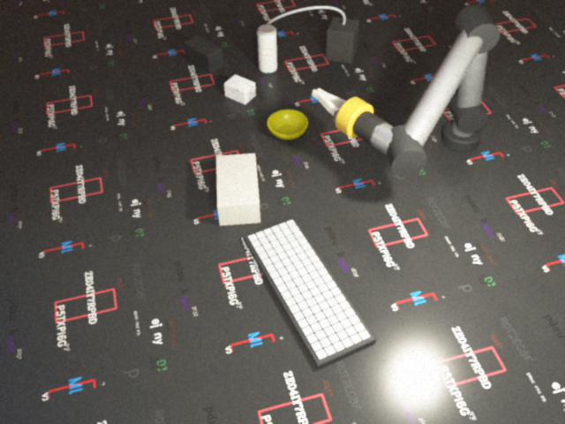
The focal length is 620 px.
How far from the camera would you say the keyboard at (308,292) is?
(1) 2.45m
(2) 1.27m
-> 2
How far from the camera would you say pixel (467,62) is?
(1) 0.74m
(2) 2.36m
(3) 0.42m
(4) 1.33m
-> 4
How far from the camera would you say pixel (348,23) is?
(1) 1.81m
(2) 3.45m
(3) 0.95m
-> 1
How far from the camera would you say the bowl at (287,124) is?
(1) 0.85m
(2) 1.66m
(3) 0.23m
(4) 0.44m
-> 2
